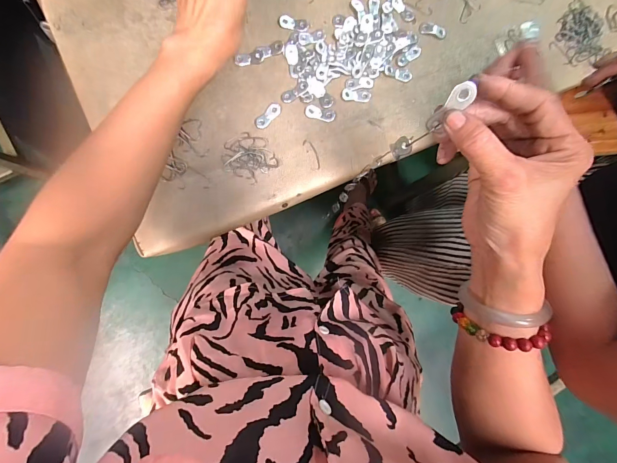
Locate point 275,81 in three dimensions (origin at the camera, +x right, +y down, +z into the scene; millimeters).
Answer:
(-42, -190, 408)

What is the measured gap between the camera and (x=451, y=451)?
0.265 meters

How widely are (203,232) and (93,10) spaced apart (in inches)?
11.80

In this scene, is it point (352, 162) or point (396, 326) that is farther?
point (396, 326)

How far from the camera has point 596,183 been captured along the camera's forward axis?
344mm

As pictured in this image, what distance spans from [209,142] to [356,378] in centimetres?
31.7

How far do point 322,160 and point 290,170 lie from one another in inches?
1.66

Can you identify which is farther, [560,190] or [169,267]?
[169,267]

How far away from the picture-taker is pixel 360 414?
0.279 meters

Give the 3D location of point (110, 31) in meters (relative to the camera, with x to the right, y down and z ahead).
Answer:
(-0.239, -0.241, 0.389)

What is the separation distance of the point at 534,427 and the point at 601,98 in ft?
2.249

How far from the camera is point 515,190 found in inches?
7.72

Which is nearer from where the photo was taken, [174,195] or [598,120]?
[174,195]

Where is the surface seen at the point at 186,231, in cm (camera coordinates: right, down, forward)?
(-14.5, 0.0, 38.2)

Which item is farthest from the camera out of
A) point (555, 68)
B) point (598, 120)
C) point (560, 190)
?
point (598, 120)

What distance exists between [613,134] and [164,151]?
816 millimetres

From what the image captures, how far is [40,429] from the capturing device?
0.457 feet

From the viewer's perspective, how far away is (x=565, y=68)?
1.488ft

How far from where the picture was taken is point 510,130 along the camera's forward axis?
21.6 centimetres

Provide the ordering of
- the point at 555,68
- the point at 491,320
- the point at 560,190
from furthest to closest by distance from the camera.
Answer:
the point at 555,68 > the point at 491,320 > the point at 560,190

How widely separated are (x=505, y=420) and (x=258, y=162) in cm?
35.6

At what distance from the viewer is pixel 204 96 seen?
0.396 metres

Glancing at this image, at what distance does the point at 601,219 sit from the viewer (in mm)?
334
